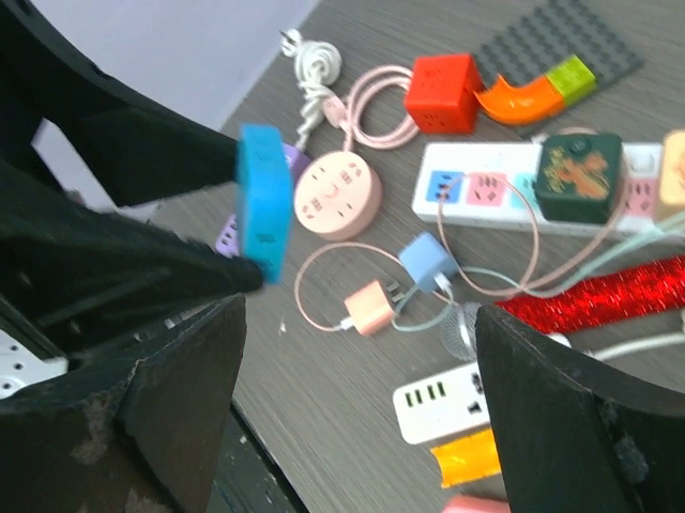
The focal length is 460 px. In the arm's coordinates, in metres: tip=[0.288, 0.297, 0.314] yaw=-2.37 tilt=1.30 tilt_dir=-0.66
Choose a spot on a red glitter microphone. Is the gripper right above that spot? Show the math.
Red glitter microphone: at (644, 291)
Going straight down, the gripper lands at: (519, 396)
Gap right in the image ≈ 0.107 m
Gap up in the image ≈ 0.069 m
Image right, in the arm's axes = (cos(yaw), sin(yaw)) = (cos(-2.37), sin(-2.37)) = (-0.717, -0.697)
Image up, in the arm's axes = (-sin(yaw), cos(yaw)) = (0.697, -0.717)
Move = gap right × image right + gap up × image up = 0.107 × (-0.717, -0.697) + 0.069 × (0.697, -0.717) = (-0.029, -0.124) m
Goal = tip + move = (0.288, 0.297) + (-0.029, -0.124) = (0.259, 0.173) m
Length of the move = √((-0.029)² + (-0.124)²) = 0.127 m
Lined up (within 0.02 m)? 0.127 ≥ 0.02, so no
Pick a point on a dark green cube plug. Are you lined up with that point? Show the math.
Dark green cube plug: at (578, 175)
Going straight down, the gripper lands at: (519, 396)
Gap right in the image ≈ 0.075 m
Gap up in the image ≈ 0.146 m
Image right, in the arm's axes = (cos(yaw), sin(yaw)) = (cos(-2.37), sin(-2.37)) = (-0.717, -0.697)
Image up, in the arm's axes = (-sin(yaw), cos(yaw)) = (0.697, -0.717)
Move = gap right × image right + gap up × image up = 0.075 × (-0.717, -0.697) + 0.146 × (0.697, -0.717) = (0.048, -0.157) m
Goal = tip + move = (0.288, 0.297) + (0.048, -0.157) = (0.336, 0.140) m
Length of the move = √(0.048² + (-0.157)²) = 0.164 m
Lined up (within 0.02 m)? 0.164 ≥ 0.02, so no
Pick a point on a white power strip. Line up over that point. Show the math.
White power strip: at (440, 403)
Going straight down, the gripper lands at: (519, 396)
Gap right in the image ≈ -0.061 m
Gap up in the image ≈ -0.006 m
Image right, in the arm's axes = (cos(yaw), sin(yaw)) = (cos(-2.37), sin(-2.37)) = (-0.717, -0.697)
Image up, in the arm's axes = (-sin(yaw), cos(yaw)) = (0.697, -0.717)
Move = gap right × image right + gap up × image up = -0.061 × (-0.717, -0.697) + (-0.006) × (0.697, -0.717) = (0.040, 0.047) m
Goal = tip + move = (0.288, 0.297) + (0.040, 0.047) = (0.328, 0.344) m
Length of the move = √(0.040² + 0.047²) = 0.062 m
Lined up before moving (within 0.02 m)? 0.062 ≥ 0.02, so no
